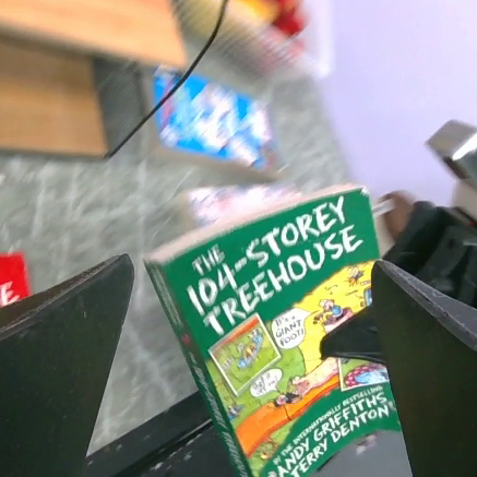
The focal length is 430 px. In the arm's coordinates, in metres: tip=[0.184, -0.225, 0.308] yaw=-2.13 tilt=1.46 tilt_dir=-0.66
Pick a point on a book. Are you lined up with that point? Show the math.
Book: at (252, 286)
Going straight down, the gripper lands at: (1, 374)
Error right in the picture ≈ 0.074 m
Error up in the picture ≈ 0.037 m
Picture right, in the arm's axes = (cos(yaw), sin(yaw)) = (cos(-2.13), sin(-2.13)) = (-0.531, -0.848)
Picture up, in the arm's axes = (-sin(yaw), cos(yaw)) = (0.848, -0.531)
Move = error right * picture right + error up * picture up = 0.074 * (-0.531, -0.848) + 0.037 * (0.848, -0.531) = (-0.008, -0.082) m
Target = tip + move = (0.184, -0.225) + (-0.008, -0.082) = (0.176, -0.307) m
Distance to move = sqrt((-0.008)^2 + (-0.082)^2) = 0.082 m
Lined up (within 0.02 m)? 0.082 >= 0.02, so no
